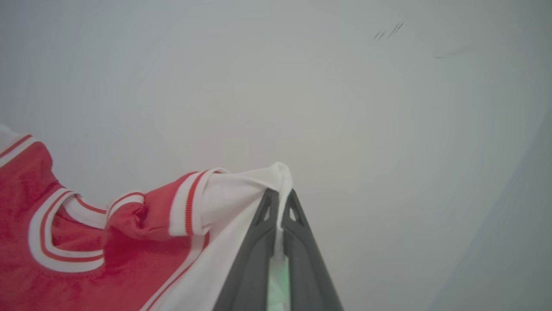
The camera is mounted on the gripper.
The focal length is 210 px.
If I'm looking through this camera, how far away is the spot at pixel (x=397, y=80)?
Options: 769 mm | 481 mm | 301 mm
301 mm
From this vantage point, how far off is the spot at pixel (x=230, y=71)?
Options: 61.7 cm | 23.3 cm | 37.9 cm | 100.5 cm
37.9 cm
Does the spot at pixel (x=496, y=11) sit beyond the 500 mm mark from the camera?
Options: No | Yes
No
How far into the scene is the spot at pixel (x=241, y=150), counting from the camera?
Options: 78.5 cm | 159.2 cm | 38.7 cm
38.7 cm
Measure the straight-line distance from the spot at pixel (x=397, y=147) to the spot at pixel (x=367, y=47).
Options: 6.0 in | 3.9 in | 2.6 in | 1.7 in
6.0 in
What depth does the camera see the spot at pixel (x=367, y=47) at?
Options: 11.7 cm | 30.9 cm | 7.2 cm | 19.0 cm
30.9 cm
